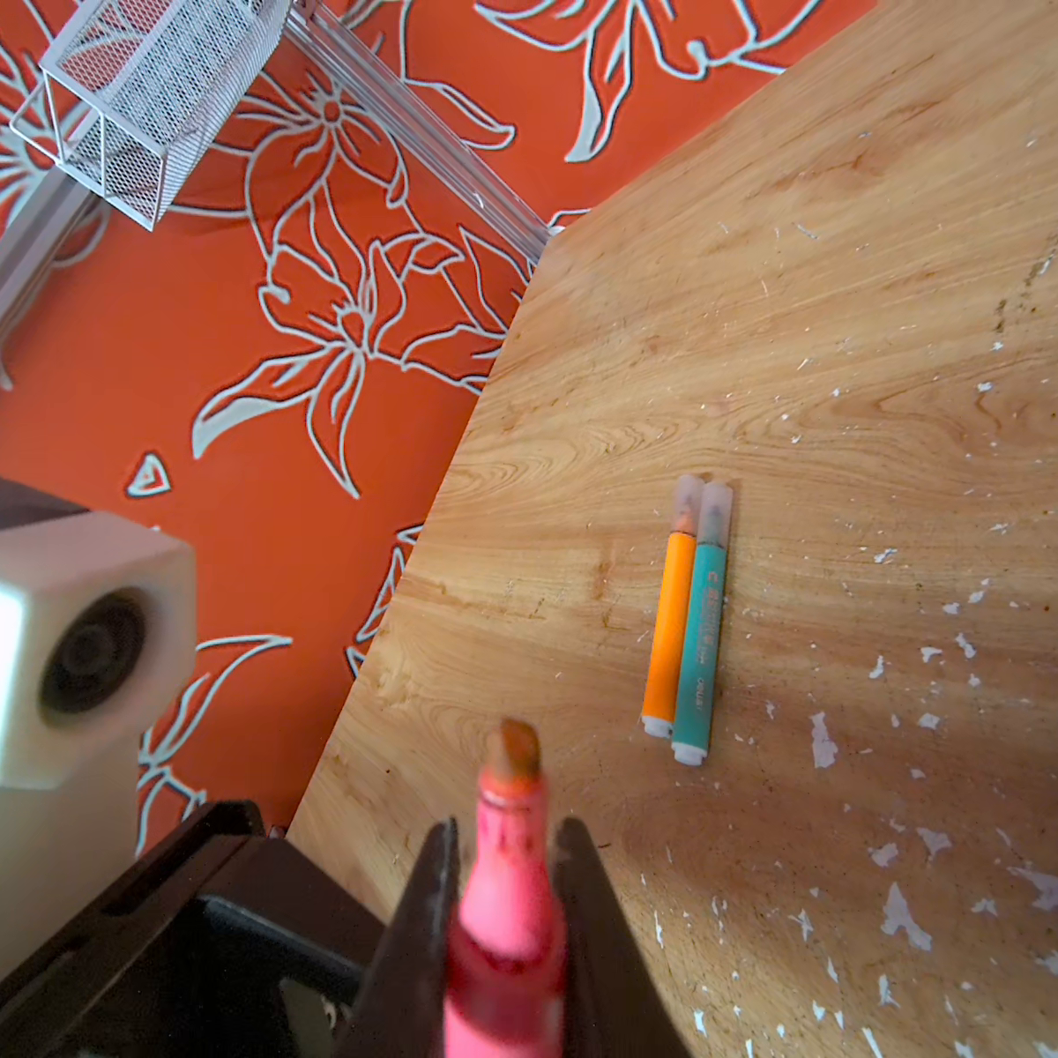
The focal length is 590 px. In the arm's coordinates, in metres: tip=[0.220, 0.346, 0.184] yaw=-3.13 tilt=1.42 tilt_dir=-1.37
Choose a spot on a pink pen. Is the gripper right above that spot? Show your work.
Pink pen: at (506, 972)
Spot straight below the gripper: (981, 1011)
Error right in the picture ≈ 0.020 m (measured in the arm's xy plane; from this camera angle, the point appears left of the landing spot)
Error up in the picture ≈ -0.021 m (measured in the arm's xy plane; from this camera angle, the point appears above the landing spot)
Picture right, in the arm's axes = (cos(yaw), sin(yaw)) = (cos(-3.13), sin(-3.13)) = (-1.000, -0.012)
Picture up, in the arm's axes = (-sin(yaw), cos(yaw)) = (0.012, -1.000)
Move = error right × picture right + error up × picture up = 0.020 × (-1.000, -0.012) + (-0.021) × (0.012, -1.000) = (-0.020, 0.021) m
Target = tip + move = (0.220, 0.346) + (-0.020, 0.021) = (0.200, 0.367) m
Length of the move = √((-0.020)² + 0.021²) = 0.029 m
Lined up (within 0.02 m)? 0.029 ≥ 0.02, so no
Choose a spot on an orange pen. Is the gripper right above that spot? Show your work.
Orange pen: at (689, 494)
Spot straight below the gripper: (981, 1011)
Error right in the picture ≈ -0.020 m
Error up in the picture ≈ 0.219 m
Picture right, in the arm's axes = (cos(yaw), sin(yaw)) = (cos(-3.13), sin(-3.13)) = (-1.000, -0.012)
Picture up, in the arm's axes = (-sin(yaw), cos(yaw)) = (0.012, -1.000)
Move = error right × picture right + error up × picture up = -0.020 × (-1.000, -0.012) + 0.219 × (0.012, -1.000) = (0.023, -0.219) m
Target = tip + move = (0.220, 0.346) + (0.023, -0.219) = (0.243, 0.127) m
Length of the move = √(0.023² + (-0.219)²) = 0.220 m
Lined up (within 0.02 m)? 0.220 ≥ 0.02, so no
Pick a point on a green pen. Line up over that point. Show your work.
Green pen: at (695, 703)
Spot straight below the gripper: (981, 1011)
Error right in the picture ≈ -0.052 m
Error up in the picture ≈ 0.111 m
Picture right, in the arm's axes = (cos(yaw), sin(yaw)) = (cos(-3.13), sin(-3.13)) = (-1.000, -0.012)
Picture up, in the arm's axes = (-sin(yaw), cos(yaw)) = (0.012, -1.000)
Move = error right × picture right + error up × picture up = -0.052 × (-1.000, -0.012) + 0.111 × (0.012, -1.000) = (0.053, -0.110) m
Target = tip + move = (0.220, 0.346) + (0.053, -0.110) = (0.273, 0.236) m
Length of the move = √(0.053² + (-0.110)²) = 0.122 m
Lined up to begin with (within 0.02 m)? 0.122 ≥ 0.02, so no
